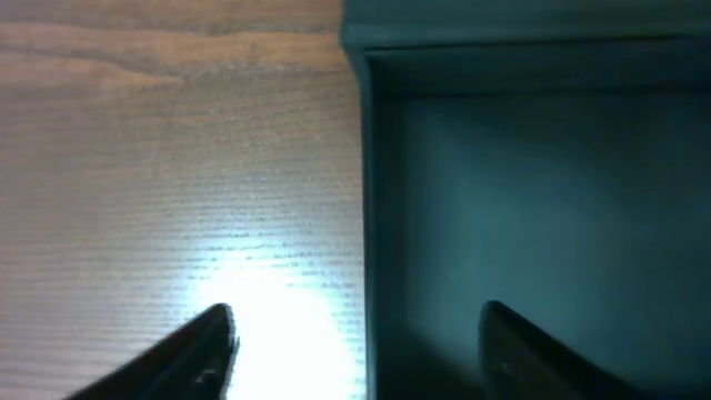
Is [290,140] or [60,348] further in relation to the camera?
[60,348]

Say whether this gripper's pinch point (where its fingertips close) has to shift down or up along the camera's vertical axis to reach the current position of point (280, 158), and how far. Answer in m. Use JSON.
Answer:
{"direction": "up", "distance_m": 0.054}

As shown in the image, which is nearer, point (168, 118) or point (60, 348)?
point (168, 118)

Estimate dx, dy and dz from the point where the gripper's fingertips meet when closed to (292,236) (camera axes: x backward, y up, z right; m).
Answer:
(-0.085, 0.016, -0.029)

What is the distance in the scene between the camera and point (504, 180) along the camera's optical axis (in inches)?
6.55

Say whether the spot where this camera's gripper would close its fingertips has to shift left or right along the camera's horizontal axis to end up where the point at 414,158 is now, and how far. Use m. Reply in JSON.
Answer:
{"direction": "right", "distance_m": 0.029}

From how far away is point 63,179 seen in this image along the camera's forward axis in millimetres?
184

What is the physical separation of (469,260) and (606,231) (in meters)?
0.06

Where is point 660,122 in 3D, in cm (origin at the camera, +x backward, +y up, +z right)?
(-15.8, 3.3, 13.6)

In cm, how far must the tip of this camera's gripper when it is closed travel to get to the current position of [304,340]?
10.4

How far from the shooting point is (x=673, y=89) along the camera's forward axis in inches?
6.08

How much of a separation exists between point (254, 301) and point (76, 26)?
0.525ft

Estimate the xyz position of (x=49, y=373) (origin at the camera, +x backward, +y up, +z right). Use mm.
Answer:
(-204, -100, -173)

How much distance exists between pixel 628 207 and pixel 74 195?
27.2 cm

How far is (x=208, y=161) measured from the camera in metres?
0.18

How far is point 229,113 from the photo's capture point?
0.17 m

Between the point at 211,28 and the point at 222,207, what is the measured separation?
0.09 metres

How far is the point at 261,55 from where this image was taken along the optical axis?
0.547 feet

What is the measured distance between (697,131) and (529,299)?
0.10 meters

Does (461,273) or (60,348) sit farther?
(60,348)

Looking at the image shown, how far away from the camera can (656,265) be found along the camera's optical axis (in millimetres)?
167

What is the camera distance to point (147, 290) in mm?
191

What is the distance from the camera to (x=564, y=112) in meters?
0.16

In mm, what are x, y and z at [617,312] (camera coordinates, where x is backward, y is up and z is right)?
(-172, -56, 128)

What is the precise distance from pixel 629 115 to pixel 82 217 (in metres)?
0.27
